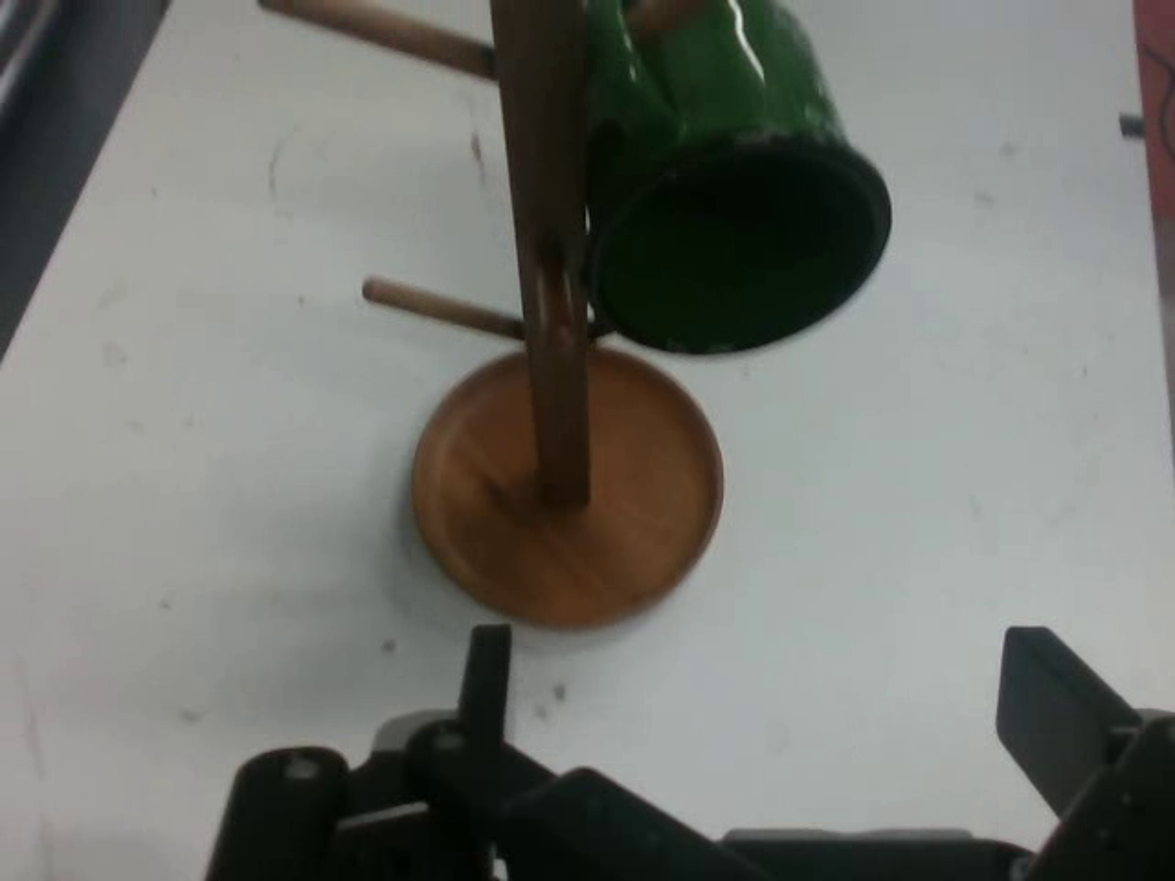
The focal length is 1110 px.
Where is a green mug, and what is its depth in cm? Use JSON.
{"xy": [735, 200], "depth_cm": 35.9}
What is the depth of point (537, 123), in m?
0.30
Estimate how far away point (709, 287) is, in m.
0.36
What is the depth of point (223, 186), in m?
0.63
